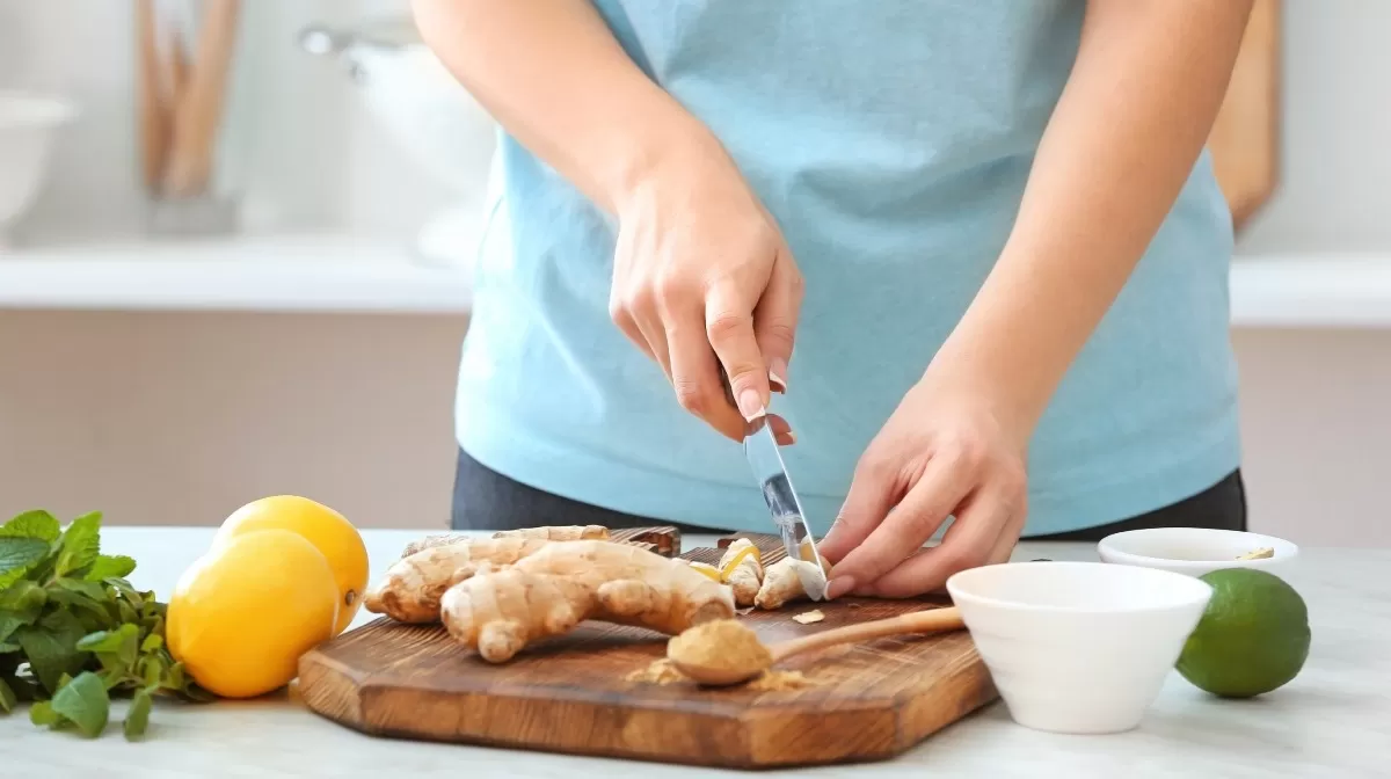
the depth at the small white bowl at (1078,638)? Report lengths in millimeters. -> 906 mm
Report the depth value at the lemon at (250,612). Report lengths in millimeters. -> 977 mm
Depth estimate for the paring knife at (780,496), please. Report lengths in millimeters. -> 1114 mm
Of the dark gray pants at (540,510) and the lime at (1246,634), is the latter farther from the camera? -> no
